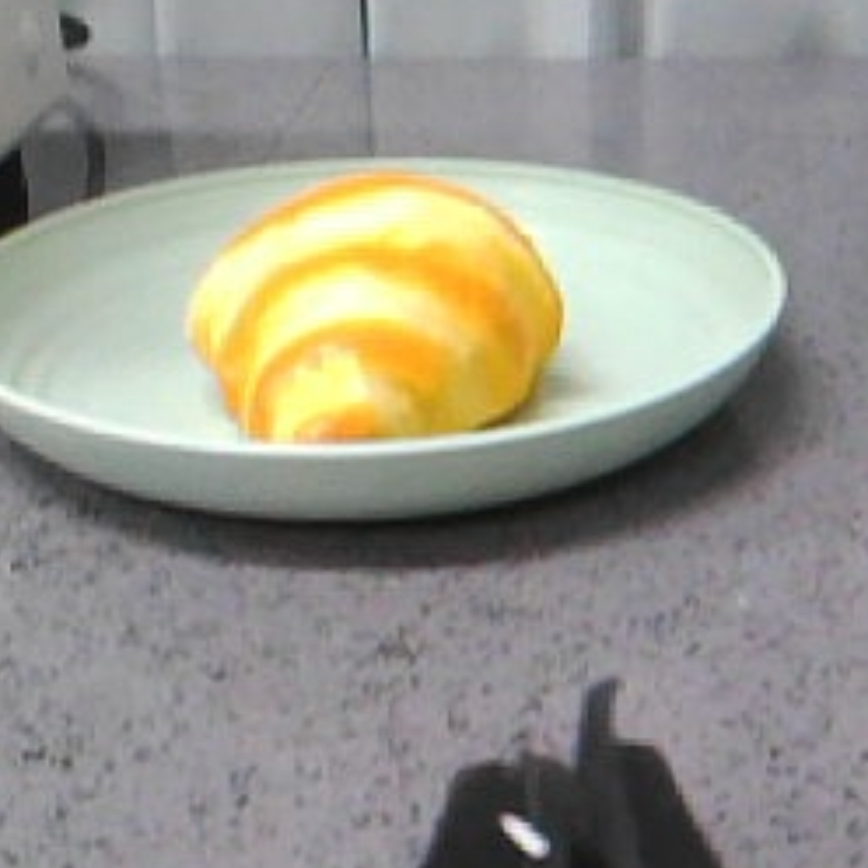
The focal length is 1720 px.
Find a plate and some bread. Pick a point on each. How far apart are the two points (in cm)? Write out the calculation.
Plate: at (670, 334), depth ~ 43.0 cm
Bread: at (379, 306), depth ~ 35.2 cm
Difference in the image plane ~ 6.6 cm
Depth difference = 43.0 - 35.2 = 7.8 cm
Distance = sqrt(difference in the image plane**2 + depth difference**2) = sqrt(6.6**2 + 7.8**2) = 10.2 cm
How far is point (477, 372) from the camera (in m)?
0.363
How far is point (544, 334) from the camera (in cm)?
38.6
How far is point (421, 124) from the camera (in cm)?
65.5
